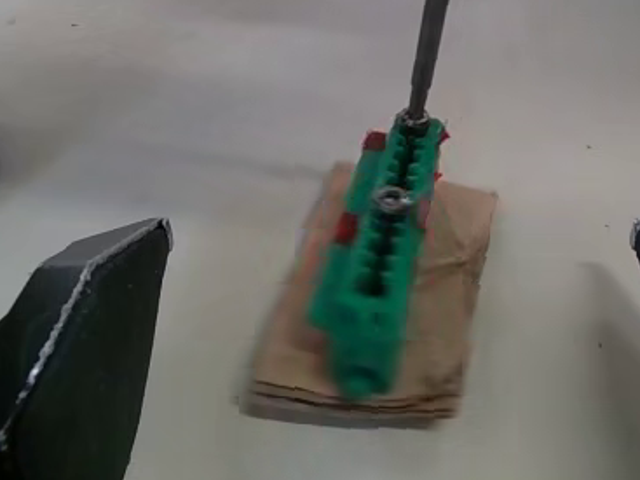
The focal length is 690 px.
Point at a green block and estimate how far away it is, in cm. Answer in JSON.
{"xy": [360, 301], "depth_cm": 8.7}
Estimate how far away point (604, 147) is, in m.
0.13
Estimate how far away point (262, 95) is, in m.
0.14
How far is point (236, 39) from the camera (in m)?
0.16
